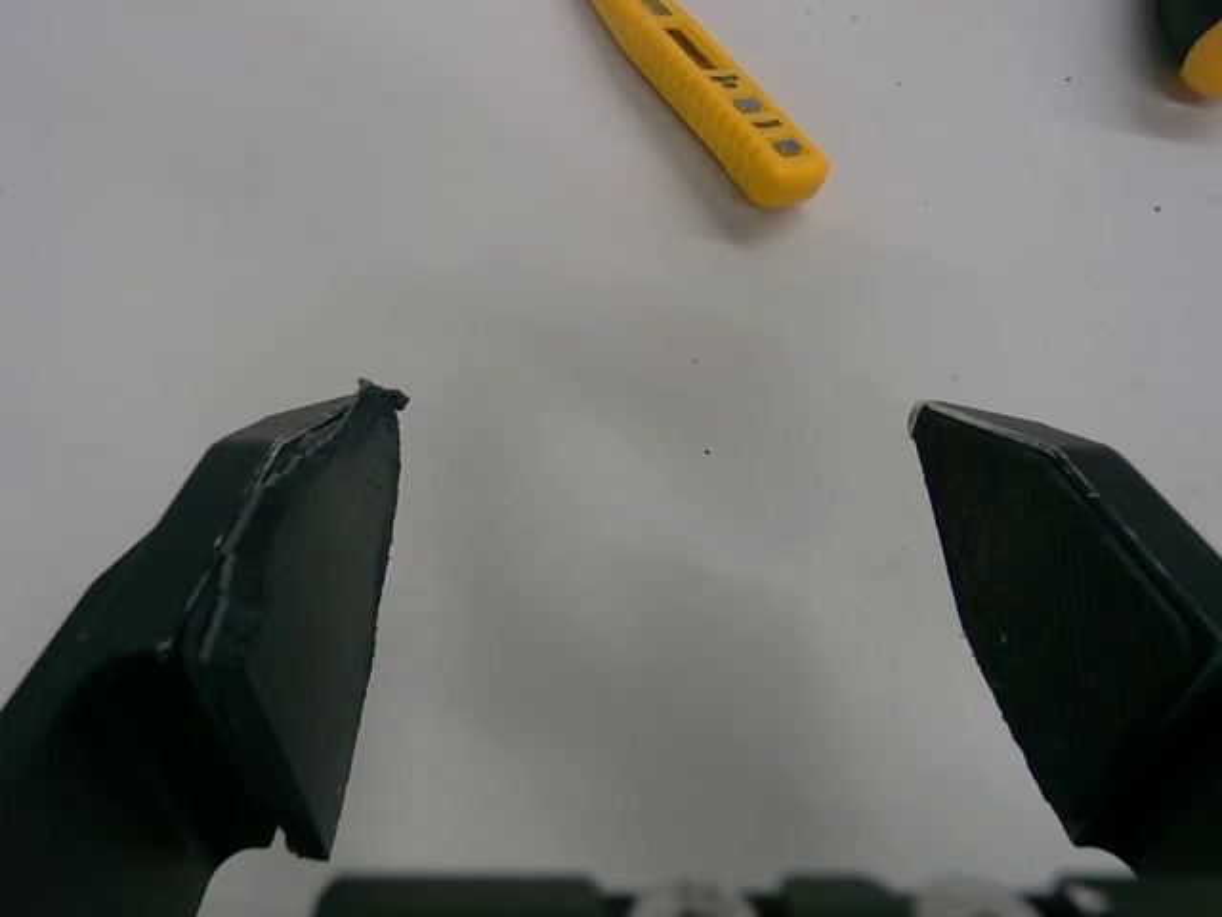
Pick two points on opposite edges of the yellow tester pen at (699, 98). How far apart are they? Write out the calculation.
Actual span ≈ 1.8 cm
Opposite edges: (679, 118), (736, 64)
Span in the image = sqrt((736 - 679)^2 + (118 - 64)^2) = 79 px
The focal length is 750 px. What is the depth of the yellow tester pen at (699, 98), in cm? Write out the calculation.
Distance = focal length * actual span / span in the image = 750 * 1.8 / 79 = 17.1 cm
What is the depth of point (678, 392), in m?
0.146
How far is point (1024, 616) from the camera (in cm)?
7.4
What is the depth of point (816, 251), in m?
0.158
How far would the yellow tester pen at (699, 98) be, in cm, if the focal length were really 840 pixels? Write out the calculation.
Distance = focal length * actual span / span in the image = 840 * 1.8 / 79 = 19.1 cm
